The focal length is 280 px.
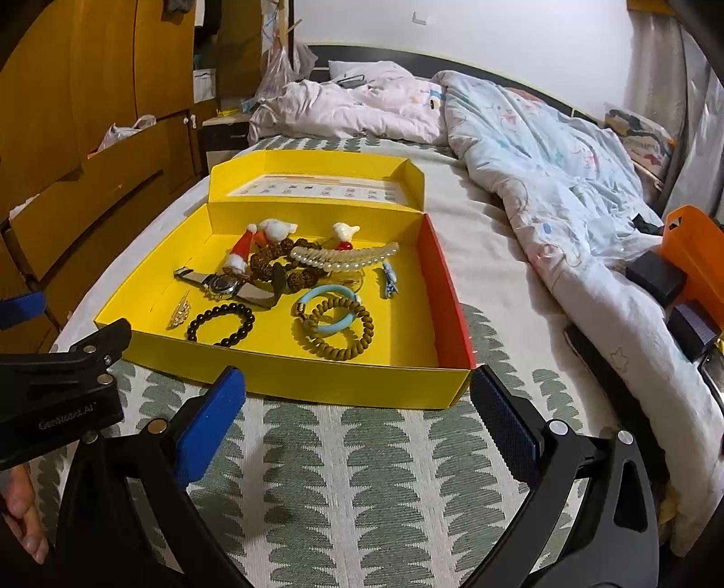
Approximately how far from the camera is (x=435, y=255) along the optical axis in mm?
290

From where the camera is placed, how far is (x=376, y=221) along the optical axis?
37.4 cm

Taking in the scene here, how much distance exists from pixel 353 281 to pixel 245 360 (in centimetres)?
15.7

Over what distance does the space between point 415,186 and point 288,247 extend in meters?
0.225

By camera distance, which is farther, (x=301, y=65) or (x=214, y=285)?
(x=301, y=65)

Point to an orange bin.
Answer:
[697, 253]

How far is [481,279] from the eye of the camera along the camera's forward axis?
0.346m

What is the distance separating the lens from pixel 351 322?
0.808 ft

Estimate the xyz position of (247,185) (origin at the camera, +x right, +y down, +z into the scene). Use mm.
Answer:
(-194, -186, 442)

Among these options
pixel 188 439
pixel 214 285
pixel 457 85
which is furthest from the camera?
pixel 457 85

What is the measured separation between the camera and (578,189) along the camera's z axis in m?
0.573

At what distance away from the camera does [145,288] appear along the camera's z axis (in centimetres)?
25.3

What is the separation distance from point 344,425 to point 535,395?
0.182m

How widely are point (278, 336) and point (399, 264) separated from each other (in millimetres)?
179

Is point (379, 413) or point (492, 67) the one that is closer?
point (379, 413)

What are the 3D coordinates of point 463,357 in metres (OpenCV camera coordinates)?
(0.074, 0.046, 0.183)

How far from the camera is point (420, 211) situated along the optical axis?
36.6cm

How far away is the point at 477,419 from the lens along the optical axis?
0.199 m
